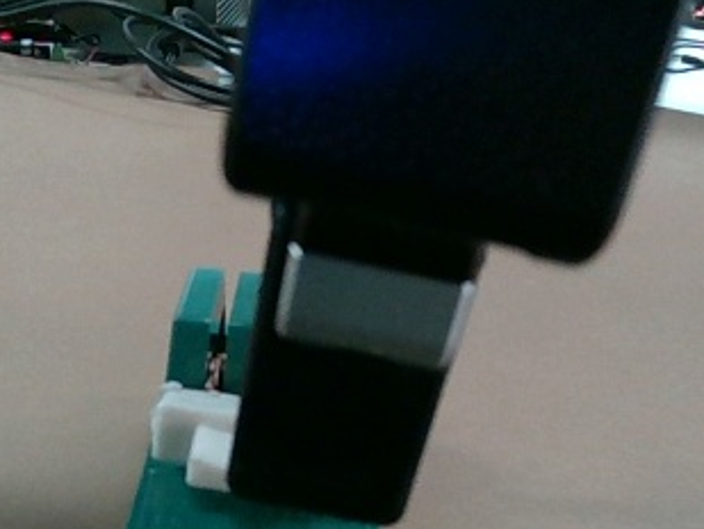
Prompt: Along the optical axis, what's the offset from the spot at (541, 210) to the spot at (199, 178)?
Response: 0.309 m

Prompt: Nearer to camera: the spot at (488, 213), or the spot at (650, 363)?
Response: The spot at (488, 213)

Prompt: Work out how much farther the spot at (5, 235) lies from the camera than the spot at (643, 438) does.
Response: 0.090 m

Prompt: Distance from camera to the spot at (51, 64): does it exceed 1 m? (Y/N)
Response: N

